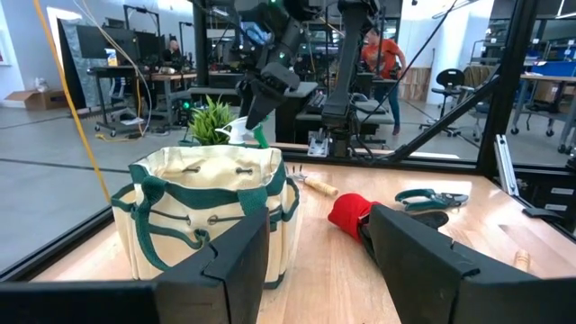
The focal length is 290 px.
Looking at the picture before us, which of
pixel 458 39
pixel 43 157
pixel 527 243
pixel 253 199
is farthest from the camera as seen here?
pixel 458 39

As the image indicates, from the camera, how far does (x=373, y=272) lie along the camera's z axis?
0.37 metres

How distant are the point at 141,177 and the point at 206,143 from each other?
37.2 centimetres

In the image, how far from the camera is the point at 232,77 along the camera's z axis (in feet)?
3.66

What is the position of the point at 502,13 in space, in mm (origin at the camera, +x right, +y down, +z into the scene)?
(3331, -2372, 4525)

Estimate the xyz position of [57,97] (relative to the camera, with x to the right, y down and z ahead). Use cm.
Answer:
(-452.5, -130.9, 559.6)

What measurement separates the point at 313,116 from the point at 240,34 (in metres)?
0.63

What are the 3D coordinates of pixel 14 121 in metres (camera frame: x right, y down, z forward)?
(-4.689, -0.750, 4.914)

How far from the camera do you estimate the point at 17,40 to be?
16.536ft

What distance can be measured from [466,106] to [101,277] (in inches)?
29.95

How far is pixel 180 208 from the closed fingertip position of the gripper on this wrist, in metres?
0.19

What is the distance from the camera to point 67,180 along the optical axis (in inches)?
108.01

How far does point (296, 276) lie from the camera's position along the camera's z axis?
35.7 centimetres

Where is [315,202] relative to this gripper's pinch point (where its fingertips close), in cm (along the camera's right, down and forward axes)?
(3.7, 5.0, 43.9)

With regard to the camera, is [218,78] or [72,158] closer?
[218,78]

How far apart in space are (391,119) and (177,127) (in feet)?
14.20

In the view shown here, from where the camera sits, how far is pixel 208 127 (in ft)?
2.06

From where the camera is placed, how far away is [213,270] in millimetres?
61

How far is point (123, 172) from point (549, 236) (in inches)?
128.48

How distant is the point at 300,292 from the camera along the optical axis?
332mm

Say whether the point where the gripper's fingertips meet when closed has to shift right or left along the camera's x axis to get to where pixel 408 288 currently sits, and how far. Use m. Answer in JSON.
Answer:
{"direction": "right", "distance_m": 0.022}

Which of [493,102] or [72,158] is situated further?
[72,158]

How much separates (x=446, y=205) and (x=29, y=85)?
7.10 m

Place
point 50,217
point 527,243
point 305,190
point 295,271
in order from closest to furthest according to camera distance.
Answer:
point 295,271
point 527,243
point 305,190
point 50,217

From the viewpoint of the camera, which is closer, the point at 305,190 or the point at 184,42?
the point at 305,190

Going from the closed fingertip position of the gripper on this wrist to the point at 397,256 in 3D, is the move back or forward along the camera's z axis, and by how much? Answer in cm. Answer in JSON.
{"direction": "back", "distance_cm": 2.5}

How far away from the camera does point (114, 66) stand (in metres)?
4.03
